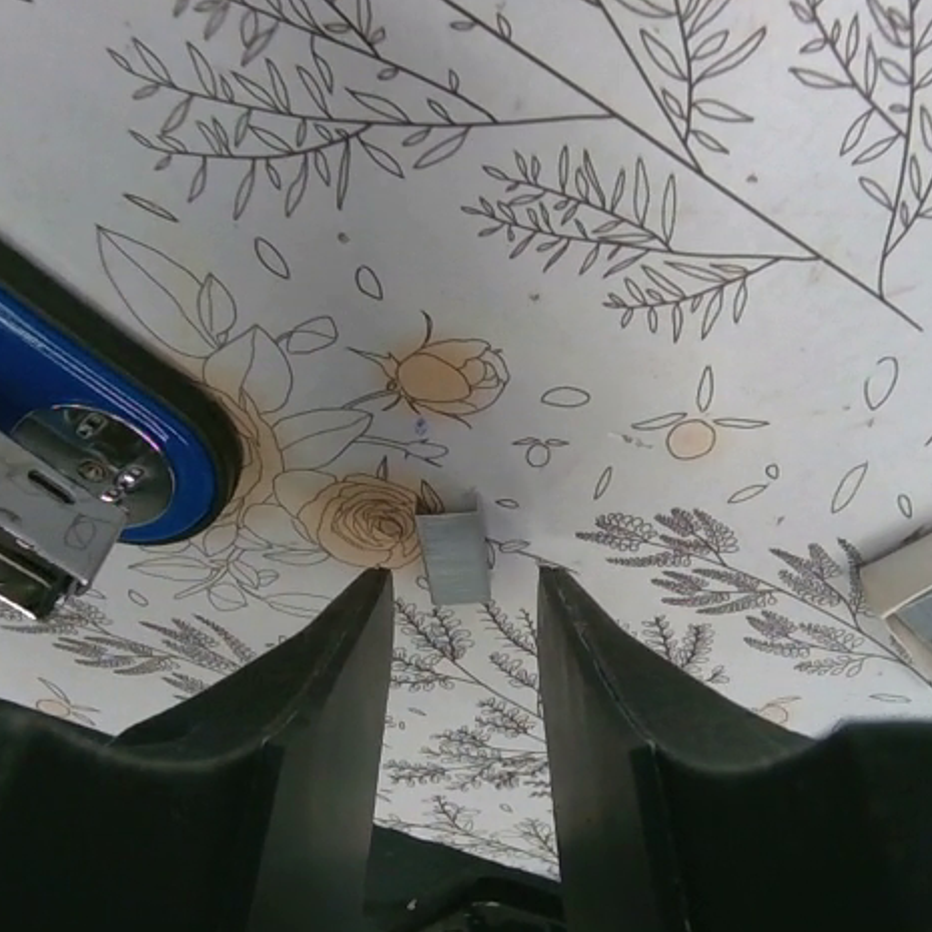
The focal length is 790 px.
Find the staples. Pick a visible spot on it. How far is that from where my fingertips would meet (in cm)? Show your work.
Where the fingertips would meet: pixel (464, 585), depth ≈ 14.9 cm
Staples: pixel (453, 556), depth ≈ 16.0 cm
Ahead = object depth − fingertip depth = 16.0 − 14.9 = 1.1 cm
Right of the fingertips ≈ -0.2 cm
Down from the fingertips ≈ -0.4 cm
Straight-line distance = √(ahead² + right² + down²) = √(1.1² + (-0.2)² + (-0.4)²) = 1.2 cm
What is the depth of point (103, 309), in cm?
12.9
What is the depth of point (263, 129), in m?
0.110
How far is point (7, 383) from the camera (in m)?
0.127
